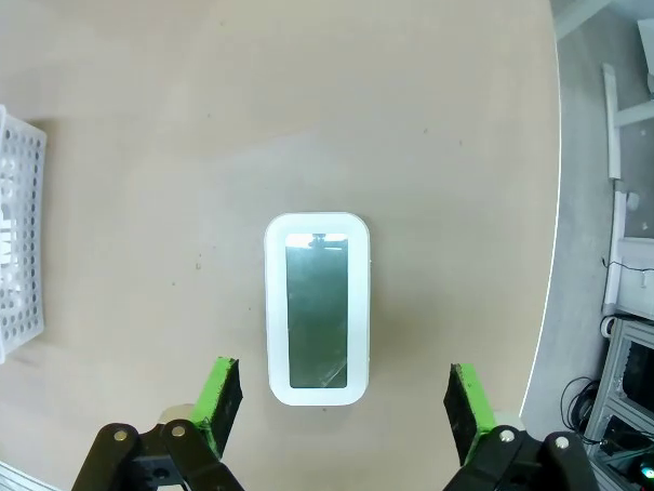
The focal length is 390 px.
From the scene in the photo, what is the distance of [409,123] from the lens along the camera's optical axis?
0.30 meters

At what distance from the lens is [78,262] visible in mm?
308

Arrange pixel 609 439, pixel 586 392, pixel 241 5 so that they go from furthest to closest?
pixel 586 392 > pixel 609 439 > pixel 241 5

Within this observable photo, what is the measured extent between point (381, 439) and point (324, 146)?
0.26 m

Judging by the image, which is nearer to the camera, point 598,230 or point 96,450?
point 96,450

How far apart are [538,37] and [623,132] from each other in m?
1.25

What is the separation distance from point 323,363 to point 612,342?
4.357ft

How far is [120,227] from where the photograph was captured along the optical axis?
12.06 inches

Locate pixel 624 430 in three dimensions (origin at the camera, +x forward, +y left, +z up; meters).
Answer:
(0.978, -1.054, -0.649)

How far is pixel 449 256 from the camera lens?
308 mm

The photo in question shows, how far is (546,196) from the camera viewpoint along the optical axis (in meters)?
0.31

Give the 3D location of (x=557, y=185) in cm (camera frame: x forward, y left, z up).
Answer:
(30.7, -20.7, 5.4)

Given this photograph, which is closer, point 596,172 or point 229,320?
point 229,320

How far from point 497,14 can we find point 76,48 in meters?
0.41

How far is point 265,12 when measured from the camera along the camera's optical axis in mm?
297

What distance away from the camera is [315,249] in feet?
0.87

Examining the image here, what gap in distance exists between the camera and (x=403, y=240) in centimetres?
30.7

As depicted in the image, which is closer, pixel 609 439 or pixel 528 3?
pixel 528 3

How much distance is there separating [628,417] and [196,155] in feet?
4.78

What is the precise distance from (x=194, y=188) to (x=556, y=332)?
1.29 meters

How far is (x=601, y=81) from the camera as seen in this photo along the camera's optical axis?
112.4cm

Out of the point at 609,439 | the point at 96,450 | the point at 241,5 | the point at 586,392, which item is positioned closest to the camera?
the point at 96,450

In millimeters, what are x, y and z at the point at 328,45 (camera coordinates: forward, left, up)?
(299, -1, 167)
